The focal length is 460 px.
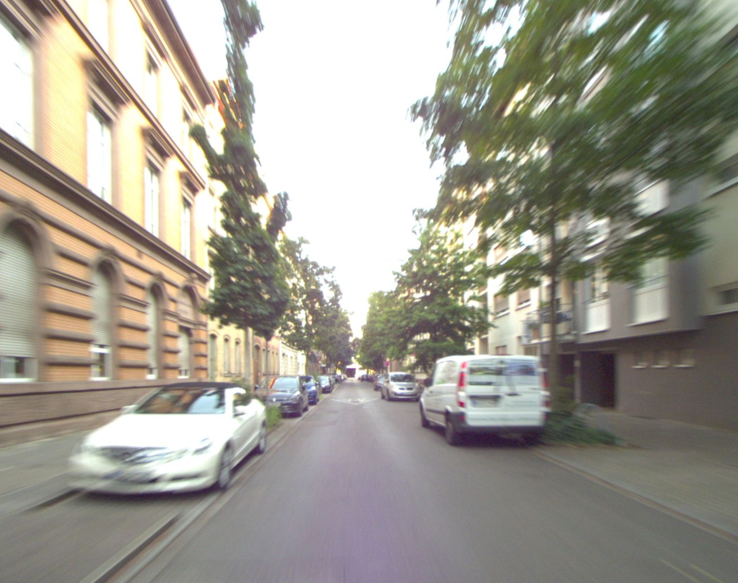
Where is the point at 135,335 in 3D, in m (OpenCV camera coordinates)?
(-7.11, 1.38, 13.68)

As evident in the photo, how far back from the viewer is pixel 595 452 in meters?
8.81

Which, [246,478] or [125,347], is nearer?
[246,478]

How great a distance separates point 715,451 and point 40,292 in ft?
46.4

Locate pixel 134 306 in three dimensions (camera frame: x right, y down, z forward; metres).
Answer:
(-7.09, 0.51, 13.76)

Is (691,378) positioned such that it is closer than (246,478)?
No

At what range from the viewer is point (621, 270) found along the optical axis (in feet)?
37.2

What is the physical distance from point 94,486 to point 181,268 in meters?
13.9

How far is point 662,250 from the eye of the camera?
35.7ft

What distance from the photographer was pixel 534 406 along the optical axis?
8.78 m

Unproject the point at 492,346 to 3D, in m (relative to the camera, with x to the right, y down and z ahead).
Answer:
(7.25, 3.41, 27.56)

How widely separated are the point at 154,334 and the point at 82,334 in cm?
490

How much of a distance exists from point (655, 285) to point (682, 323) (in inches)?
60.9

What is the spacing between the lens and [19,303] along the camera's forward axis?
9404 mm

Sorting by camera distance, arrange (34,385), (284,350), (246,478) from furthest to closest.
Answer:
(284,350) > (34,385) > (246,478)

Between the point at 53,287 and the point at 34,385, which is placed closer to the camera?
the point at 34,385

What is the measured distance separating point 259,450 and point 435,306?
1786cm

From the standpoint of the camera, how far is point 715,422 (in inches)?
417

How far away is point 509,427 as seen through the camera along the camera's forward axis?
28.4 feet

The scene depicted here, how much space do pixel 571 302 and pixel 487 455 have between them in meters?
11.1

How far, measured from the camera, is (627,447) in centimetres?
925

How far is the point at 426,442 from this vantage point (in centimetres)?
1054

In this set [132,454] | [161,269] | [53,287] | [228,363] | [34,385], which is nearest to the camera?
[132,454]
